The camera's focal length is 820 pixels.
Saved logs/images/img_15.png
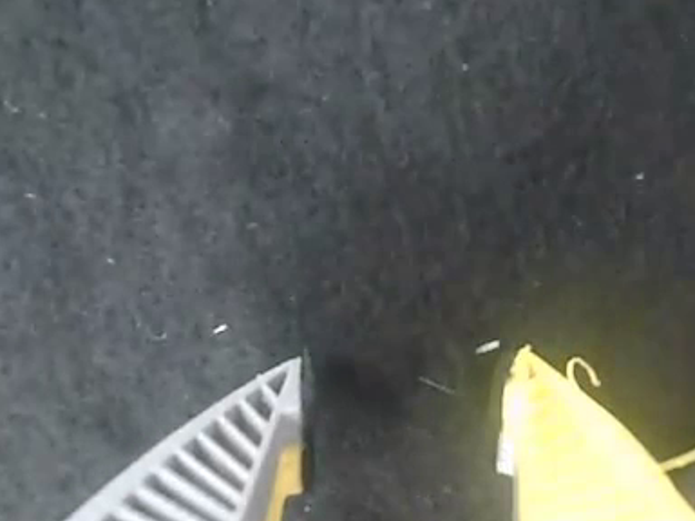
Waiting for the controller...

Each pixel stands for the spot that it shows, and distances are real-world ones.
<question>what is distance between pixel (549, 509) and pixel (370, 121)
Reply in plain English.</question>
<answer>roughly 6 cm</answer>
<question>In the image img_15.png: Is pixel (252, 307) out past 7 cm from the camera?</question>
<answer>Yes</answer>
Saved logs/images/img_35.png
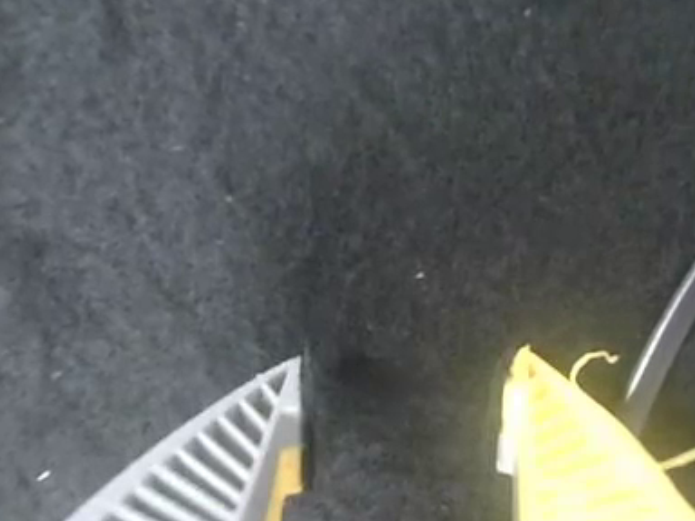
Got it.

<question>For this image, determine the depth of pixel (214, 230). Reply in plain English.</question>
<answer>12 cm, roughly.</answer>
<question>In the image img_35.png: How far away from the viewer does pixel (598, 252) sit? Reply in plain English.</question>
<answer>The camera is 12 cm from pixel (598, 252).</answer>
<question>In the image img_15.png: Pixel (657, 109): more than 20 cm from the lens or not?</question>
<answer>No</answer>
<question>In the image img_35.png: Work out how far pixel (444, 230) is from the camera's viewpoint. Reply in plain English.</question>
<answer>Somewhere near 12 cm.</answer>
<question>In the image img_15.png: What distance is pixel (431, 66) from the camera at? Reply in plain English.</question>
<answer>Somewhere near 12 cm.</answer>
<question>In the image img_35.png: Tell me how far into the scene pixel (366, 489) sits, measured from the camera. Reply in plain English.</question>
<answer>The depth is 13 cm.</answer>
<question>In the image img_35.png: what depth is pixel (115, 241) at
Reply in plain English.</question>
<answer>It's about 13 cm away.</answer>
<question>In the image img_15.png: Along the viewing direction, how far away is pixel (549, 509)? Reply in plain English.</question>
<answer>Roughly 9 cm.</answer>
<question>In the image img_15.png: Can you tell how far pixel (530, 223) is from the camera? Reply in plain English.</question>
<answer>About 12 cm from the camera.</answer>
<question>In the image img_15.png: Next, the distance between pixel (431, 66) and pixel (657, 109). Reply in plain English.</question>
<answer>They're about 3 cm apart.</answer>
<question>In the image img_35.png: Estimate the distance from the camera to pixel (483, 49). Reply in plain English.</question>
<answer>Its depth is about 12 cm.</answer>
